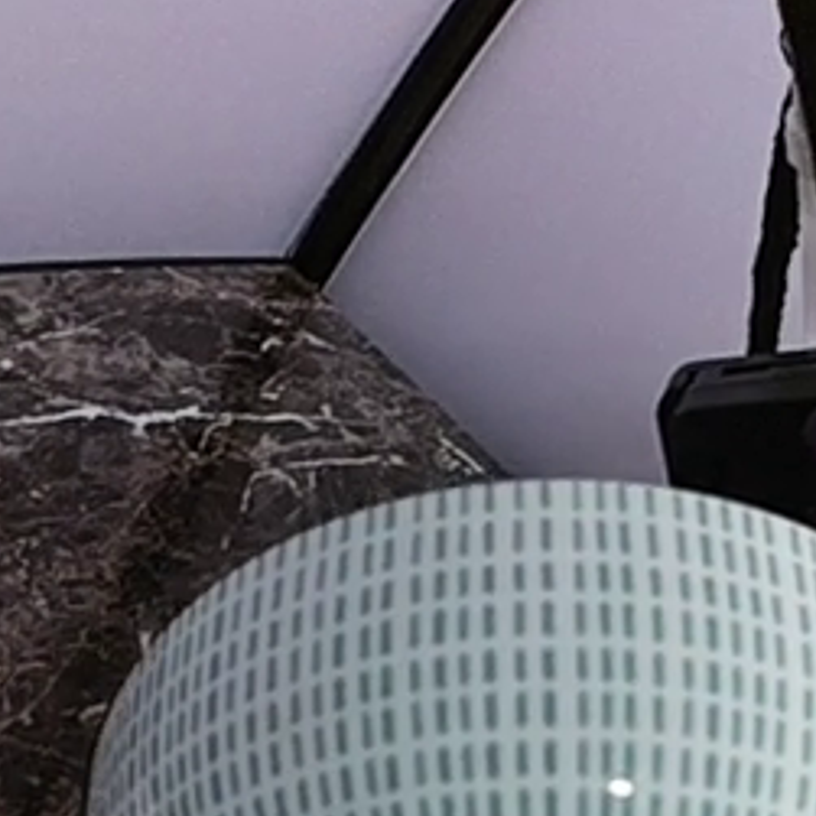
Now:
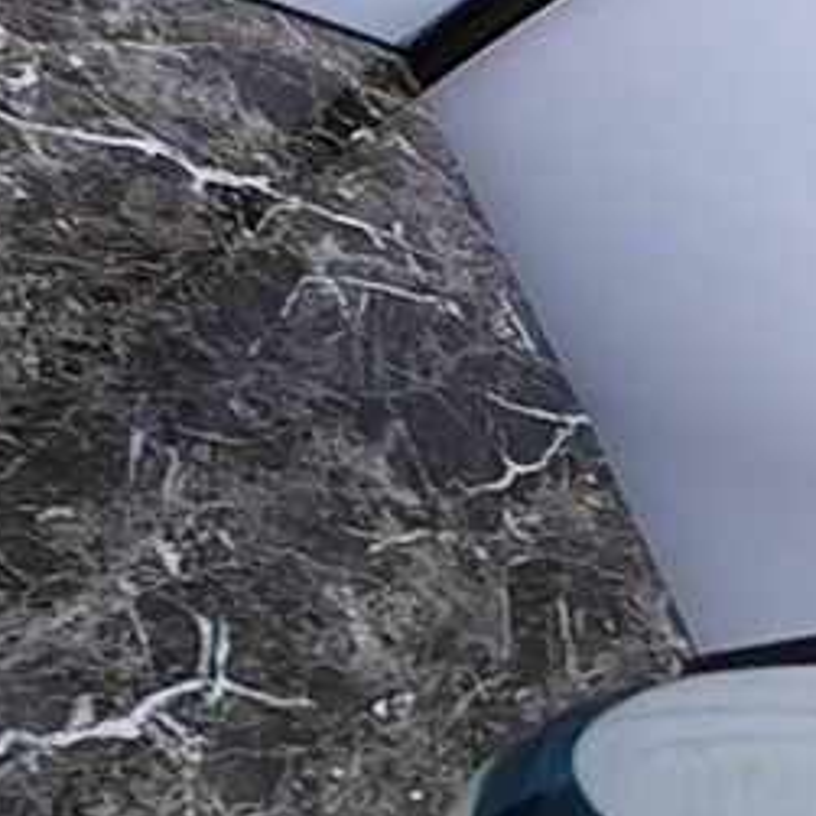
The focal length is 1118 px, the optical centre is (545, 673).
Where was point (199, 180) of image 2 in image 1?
[139, 425]
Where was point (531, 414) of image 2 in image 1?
hidden
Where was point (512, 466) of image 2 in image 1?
hidden
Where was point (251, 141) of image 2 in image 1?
[174, 380]
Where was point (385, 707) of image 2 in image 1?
hidden
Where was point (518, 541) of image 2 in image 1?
hidden
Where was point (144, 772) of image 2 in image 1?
out of view
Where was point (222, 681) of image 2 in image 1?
hidden
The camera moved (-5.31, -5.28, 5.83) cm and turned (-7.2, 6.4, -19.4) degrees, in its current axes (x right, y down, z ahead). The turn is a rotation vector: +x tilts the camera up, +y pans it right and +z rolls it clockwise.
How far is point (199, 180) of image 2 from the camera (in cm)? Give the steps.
In image 1: (139, 425)
Lens distortion: too large to triangulate
Depth by eye ≈ 46.0 cm
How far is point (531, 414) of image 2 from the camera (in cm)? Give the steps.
In image 1: hidden, so can't triangulate
Depth by eye ≈ 64.7 cm
